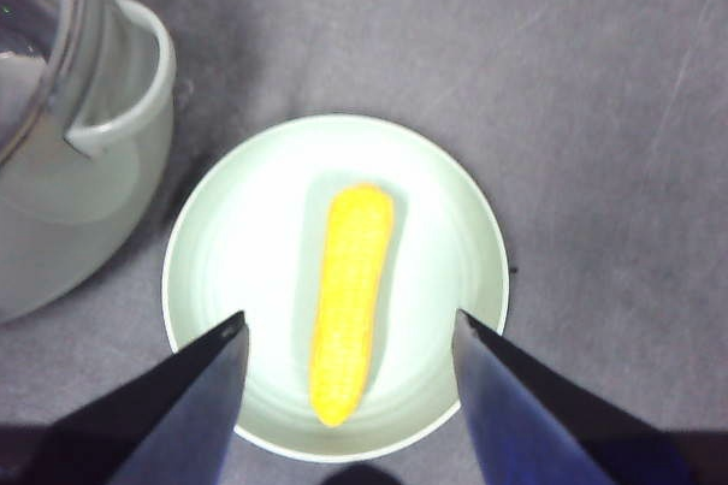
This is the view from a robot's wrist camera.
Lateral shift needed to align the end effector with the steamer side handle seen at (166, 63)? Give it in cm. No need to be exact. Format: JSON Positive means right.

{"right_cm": -8}

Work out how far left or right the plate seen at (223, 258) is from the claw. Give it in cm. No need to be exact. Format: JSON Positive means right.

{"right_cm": -8}

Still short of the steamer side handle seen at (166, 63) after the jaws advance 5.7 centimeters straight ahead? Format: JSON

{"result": true}

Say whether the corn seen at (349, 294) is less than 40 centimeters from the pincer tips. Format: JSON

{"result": true}

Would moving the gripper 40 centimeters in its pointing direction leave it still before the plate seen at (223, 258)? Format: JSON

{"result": false}

